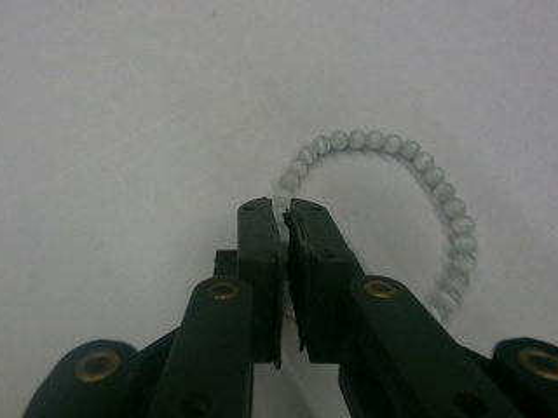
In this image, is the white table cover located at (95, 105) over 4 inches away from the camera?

Yes.

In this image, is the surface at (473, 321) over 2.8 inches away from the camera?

Yes.

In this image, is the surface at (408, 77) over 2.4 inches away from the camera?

Yes.

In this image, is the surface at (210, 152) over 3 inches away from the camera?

Yes.

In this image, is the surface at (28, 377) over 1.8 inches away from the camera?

Yes.

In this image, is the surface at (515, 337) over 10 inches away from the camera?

No.

